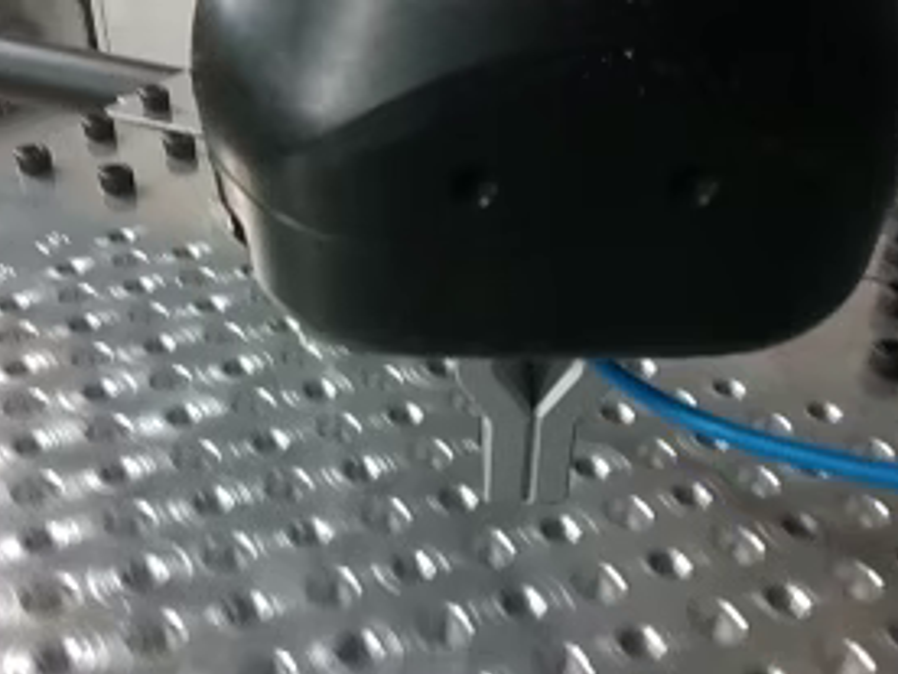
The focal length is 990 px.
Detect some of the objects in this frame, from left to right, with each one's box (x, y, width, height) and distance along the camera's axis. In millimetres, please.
1. black bolt: [13, 143, 39, 33]; 289 mm
2. black bolt: [81, 114, 36, 29]; 311 mm
3. black bolt: [98, 163, 39, 36]; 280 mm
4. black bolt: [137, 85, 35, 29]; 334 mm
5. black bolt: [163, 130, 35, 33]; 304 mm

